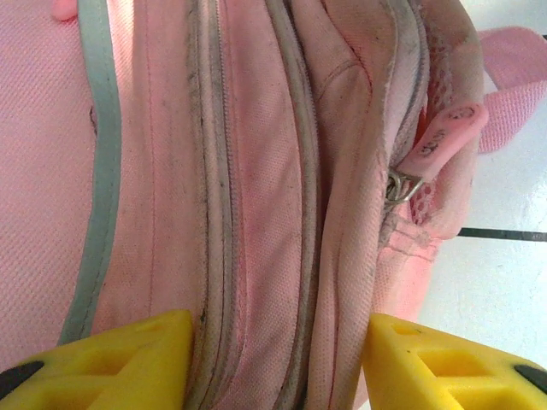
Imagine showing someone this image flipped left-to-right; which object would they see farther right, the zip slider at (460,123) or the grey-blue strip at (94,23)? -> the grey-blue strip
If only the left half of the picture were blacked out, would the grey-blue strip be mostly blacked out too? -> yes
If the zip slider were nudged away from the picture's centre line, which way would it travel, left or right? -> right
